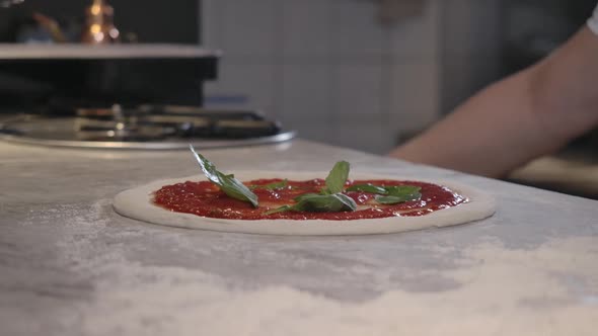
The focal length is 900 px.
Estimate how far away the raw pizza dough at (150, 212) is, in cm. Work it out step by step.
Endpoints: (113, 202), (496, 202)
Physical span ≈ 31.2 cm
Span in pixels = 496 - 113 = 383 px
Depth = focal length × physical span / span in pixels = 900 × 31.2 / 383 = 73.3 cm
